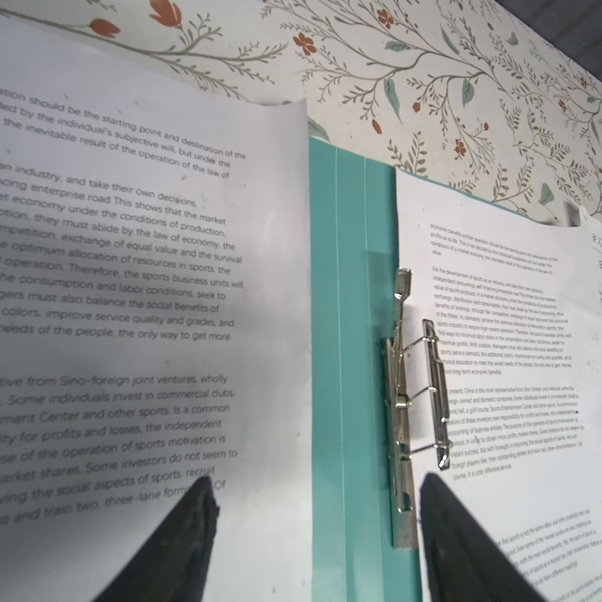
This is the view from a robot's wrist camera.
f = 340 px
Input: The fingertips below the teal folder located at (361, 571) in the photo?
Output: No.
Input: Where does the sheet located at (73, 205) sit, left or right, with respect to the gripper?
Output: Left.
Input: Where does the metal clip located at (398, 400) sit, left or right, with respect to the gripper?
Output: Right.
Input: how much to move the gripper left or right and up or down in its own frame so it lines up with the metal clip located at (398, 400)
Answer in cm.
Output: Right 4.4 cm, down 3.5 cm.
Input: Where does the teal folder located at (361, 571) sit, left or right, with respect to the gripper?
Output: Right.
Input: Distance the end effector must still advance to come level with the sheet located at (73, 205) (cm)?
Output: 7.2 cm.
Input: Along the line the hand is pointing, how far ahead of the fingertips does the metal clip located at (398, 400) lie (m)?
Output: 0.075 m.
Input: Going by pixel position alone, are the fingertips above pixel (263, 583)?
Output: Yes.
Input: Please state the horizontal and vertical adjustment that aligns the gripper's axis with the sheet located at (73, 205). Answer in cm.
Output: Left 9.2 cm, up 6.0 cm.
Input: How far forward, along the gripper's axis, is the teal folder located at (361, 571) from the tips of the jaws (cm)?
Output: 2.5 cm.
